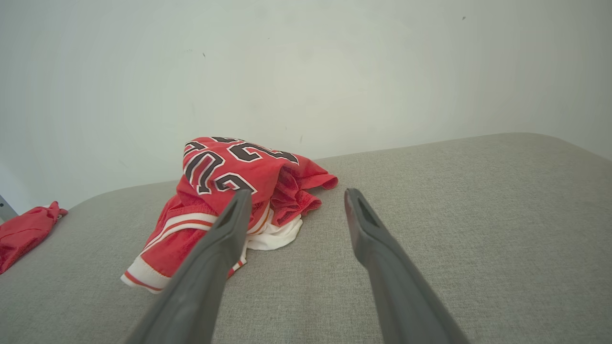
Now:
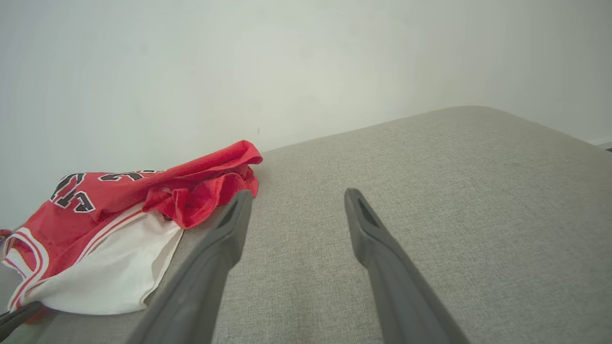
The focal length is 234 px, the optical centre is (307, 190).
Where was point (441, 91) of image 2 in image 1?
[495, 113]
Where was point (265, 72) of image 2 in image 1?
[316, 84]
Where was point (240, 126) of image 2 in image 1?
[285, 134]
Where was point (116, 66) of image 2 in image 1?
[178, 70]
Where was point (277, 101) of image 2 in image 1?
[324, 113]
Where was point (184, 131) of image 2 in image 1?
[232, 135]
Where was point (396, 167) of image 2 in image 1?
[455, 192]
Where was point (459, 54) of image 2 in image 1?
[519, 77]
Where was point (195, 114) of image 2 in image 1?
[244, 119]
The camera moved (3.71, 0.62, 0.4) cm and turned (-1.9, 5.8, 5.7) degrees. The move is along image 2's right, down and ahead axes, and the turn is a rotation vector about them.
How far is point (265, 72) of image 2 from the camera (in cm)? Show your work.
Same point in image 1: (316, 84)
Lens distortion: small
With the camera's turn undone = (316, 84) rotated by (1.9, -5.8, -5.7) degrees = (281, 75)
Disparity in x = 281 − 265 = 16 px
Pixels from centre = 281 − 307 = -26 px
Depth = (focal length × move right − pixels from centre × move ahead) / disparity = (234 × 3.71 − (-26) × 0.4) / 16 = (868.14 − (-10.4)) / 16 = 878.54 / 16 = 54.9 cm
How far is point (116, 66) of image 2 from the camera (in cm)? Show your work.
Same point in image 1: (178, 70)
Lens distortion: too large to triangulate
Estimated depth ≈ 53.1 cm
